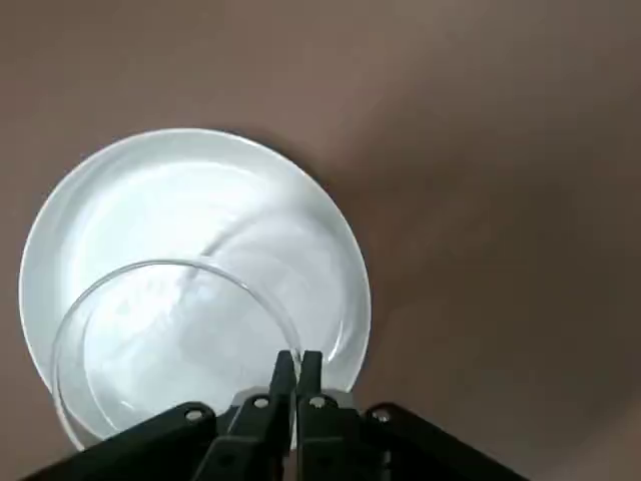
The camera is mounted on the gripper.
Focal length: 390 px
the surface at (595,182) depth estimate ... 21 cm
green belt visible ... False
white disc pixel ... (200,200)
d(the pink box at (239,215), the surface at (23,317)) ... Not found
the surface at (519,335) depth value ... 22 cm
